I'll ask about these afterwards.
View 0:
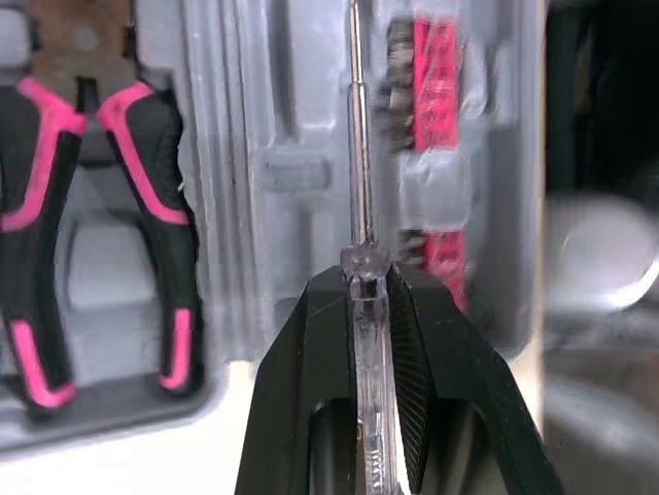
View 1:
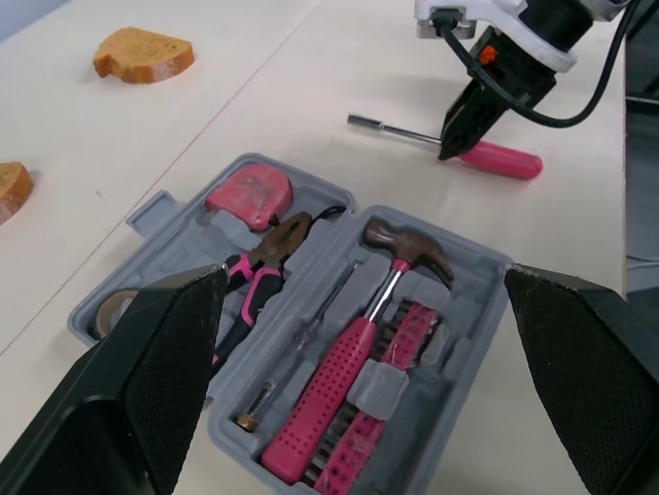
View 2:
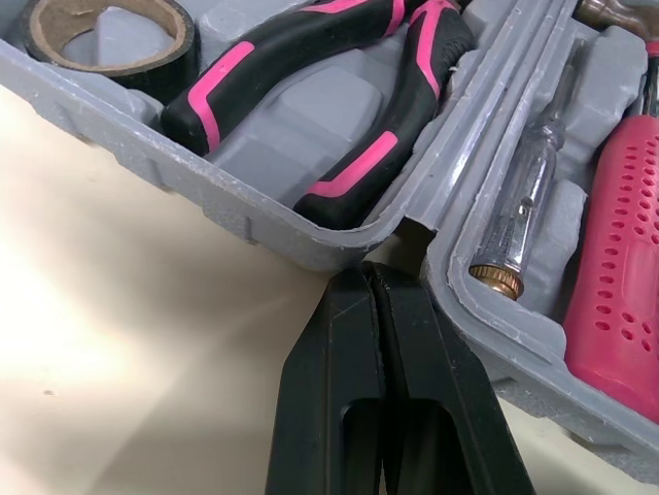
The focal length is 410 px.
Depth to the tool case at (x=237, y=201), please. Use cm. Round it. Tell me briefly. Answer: Roughly 8 cm from the viewpoint.
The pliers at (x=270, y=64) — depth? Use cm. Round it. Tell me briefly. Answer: Roughly 11 cm from the viewpoint.
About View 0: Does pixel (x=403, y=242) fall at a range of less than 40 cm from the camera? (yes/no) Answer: yes
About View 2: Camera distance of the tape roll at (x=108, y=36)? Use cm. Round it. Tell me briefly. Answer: 10 cm or so.
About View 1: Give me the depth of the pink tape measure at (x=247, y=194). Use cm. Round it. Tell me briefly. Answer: Somewhere near 33 cm.
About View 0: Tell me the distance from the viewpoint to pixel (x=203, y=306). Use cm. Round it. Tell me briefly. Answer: 14 cm from the camera.
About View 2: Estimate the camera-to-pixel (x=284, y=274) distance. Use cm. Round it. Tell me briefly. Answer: Pixel (x=284, y=274) sits about 10 cm away.
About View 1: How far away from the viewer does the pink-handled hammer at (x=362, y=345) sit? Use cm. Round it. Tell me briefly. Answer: About 25 cm from the camera.
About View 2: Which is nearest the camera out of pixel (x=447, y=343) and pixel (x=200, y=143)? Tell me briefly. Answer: Pixel (x=447, y=343) is nearer the lens.
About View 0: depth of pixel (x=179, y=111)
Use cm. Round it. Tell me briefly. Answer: Around 13 cm.
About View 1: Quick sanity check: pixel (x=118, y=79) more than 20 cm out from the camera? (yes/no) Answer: yes
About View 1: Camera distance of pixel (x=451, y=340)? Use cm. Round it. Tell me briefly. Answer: Approximately 26 cm.
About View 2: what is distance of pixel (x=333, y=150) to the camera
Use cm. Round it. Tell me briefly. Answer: Roughly 11 cm from the viewpoint.
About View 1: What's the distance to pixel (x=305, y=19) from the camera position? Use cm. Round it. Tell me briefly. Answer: It's about 55 cm away.
